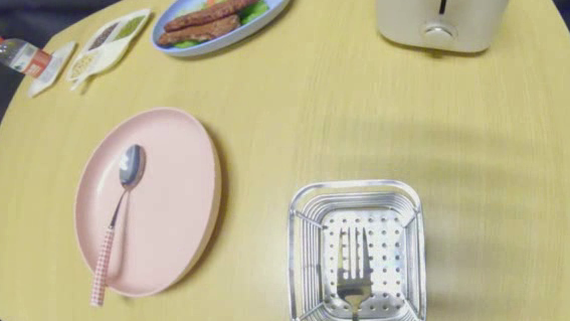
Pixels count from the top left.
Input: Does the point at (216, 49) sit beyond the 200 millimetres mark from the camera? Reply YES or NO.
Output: YES
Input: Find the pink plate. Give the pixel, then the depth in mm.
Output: (173, 207), 316 millimetres
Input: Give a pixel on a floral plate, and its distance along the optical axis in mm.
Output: I can't spot any floral plate.
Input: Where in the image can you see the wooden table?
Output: (442, 127)
